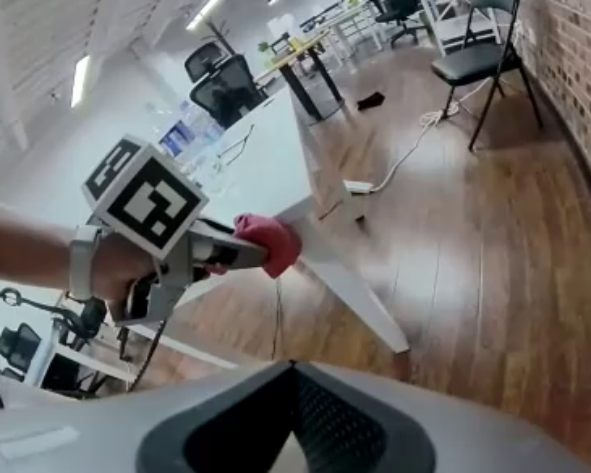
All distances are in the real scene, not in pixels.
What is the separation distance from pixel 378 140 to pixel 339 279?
5.155 ft

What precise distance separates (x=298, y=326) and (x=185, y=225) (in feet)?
3.381

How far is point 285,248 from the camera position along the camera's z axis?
0.301 meters

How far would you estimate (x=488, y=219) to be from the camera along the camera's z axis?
0.872m

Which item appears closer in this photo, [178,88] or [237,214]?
[237,214]

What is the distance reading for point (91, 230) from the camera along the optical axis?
17.3 cm

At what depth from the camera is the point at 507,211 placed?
0.834m

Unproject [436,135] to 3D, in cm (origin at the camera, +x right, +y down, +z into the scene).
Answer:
(88.6, -64.2, 136.3)

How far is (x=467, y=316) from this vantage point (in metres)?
0.725

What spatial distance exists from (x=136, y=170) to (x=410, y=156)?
1.545 meters

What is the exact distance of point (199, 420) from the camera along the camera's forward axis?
0.060 metres

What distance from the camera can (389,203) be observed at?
4.138 feet

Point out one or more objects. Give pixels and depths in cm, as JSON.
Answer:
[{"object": "cloth", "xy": [271, 240], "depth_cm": 29.4}, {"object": "table leg", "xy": [357, 292], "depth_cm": 47.3}]

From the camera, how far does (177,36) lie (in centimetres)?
417.6

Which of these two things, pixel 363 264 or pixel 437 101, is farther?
pixel 437 101

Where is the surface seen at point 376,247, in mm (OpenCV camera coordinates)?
(388, 50, 1140)

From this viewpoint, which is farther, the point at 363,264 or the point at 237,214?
the point at 363,264

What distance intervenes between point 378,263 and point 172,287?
3.258ft
